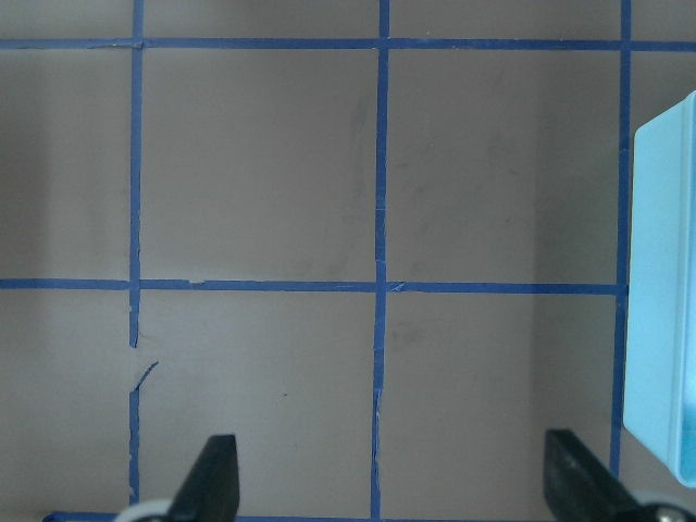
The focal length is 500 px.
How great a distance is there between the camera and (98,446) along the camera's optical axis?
508 mm

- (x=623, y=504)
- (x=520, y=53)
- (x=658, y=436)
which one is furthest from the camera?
(x=520, y=53)

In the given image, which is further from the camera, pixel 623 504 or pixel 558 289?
pixel 558 289

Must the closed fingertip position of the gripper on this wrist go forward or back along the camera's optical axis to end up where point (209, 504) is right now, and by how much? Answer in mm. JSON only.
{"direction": "back", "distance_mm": 44}

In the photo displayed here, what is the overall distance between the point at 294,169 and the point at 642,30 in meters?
0.368

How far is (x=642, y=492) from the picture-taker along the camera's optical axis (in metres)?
0.506

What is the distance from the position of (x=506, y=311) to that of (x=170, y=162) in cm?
36.5

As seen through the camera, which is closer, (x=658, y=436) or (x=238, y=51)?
(x=658, y=436)

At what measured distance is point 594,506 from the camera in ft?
0.378

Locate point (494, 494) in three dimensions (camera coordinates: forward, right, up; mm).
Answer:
(507, 141, -239)

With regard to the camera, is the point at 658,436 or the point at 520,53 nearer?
the point at 658,436

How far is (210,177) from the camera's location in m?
0.499

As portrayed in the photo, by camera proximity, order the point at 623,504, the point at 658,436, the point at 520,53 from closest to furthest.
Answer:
the point at 623,504, the point at 658,436, the point at 520,53

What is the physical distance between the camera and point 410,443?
506mm

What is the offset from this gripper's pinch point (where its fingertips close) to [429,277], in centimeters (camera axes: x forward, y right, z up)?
(34.1, 6.3, 4.0)

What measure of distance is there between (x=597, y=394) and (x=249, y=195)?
1.314 ft

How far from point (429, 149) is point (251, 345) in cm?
26.3

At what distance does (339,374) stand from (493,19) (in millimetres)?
383

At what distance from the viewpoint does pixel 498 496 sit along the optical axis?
0.507m

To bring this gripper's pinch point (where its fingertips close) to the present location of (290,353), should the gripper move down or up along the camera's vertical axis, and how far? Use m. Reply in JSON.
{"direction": "down", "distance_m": 0.037}

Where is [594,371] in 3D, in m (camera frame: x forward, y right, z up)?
(0.502, 0.240, -0.114)

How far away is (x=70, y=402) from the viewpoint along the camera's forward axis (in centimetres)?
50.7

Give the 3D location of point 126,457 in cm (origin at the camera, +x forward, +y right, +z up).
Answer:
(50.8, -23.1, -20.3)

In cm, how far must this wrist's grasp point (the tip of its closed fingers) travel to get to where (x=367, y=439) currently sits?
36.8

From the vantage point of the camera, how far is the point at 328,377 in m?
0.505

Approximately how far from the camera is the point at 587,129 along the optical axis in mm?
494

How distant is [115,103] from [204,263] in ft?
0.592
